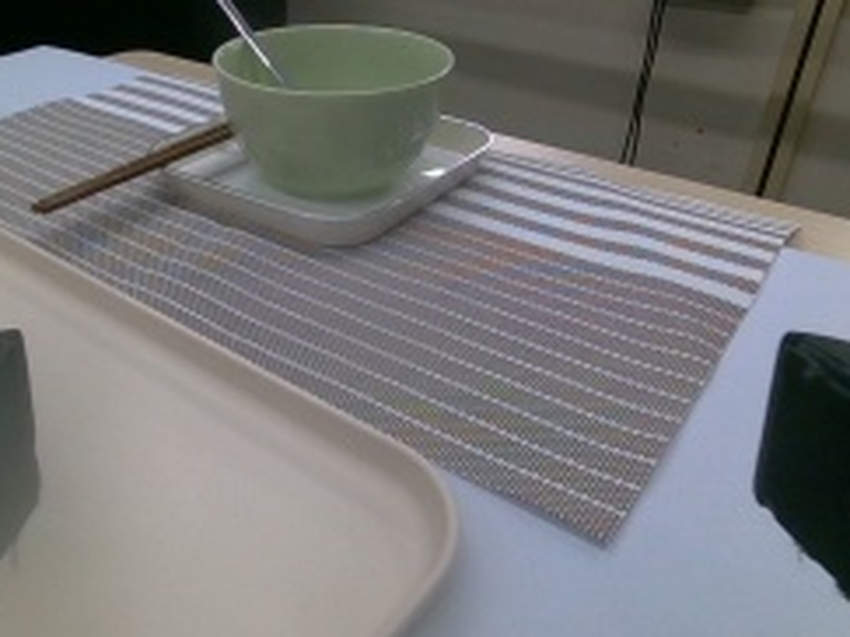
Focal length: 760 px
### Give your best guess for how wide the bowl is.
About 9.9 cm.

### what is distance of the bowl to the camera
About 34.1 cm.

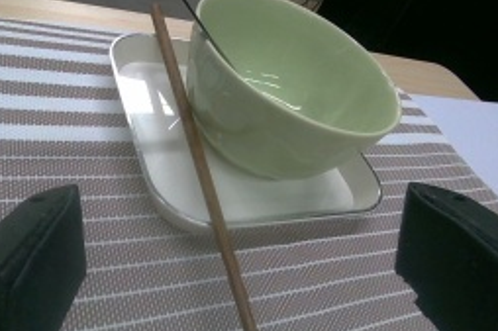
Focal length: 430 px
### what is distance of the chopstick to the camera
About 22.1 cm.

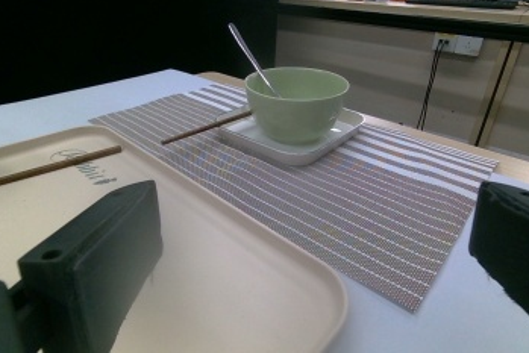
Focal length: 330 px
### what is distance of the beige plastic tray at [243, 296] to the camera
About 20.5 cm.

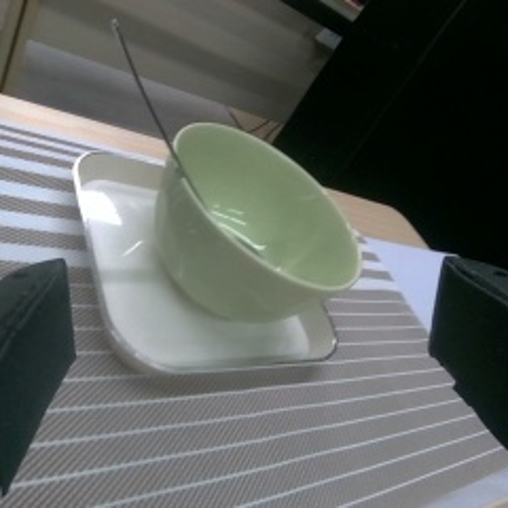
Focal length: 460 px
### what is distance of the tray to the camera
About 23.2 cm.

